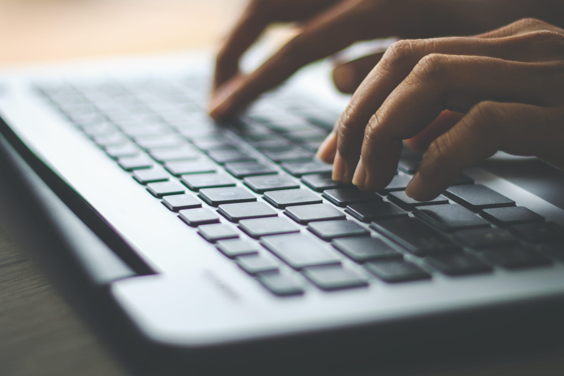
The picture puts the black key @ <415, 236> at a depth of 0.301 metres.
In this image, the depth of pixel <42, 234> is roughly 0.267 metres.
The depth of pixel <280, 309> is 0.258 metres.
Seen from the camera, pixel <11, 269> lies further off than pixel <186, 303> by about 0.061 metres.
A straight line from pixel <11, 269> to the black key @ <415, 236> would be 0.129 metres long.
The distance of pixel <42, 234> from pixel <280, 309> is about 0.066 metres.
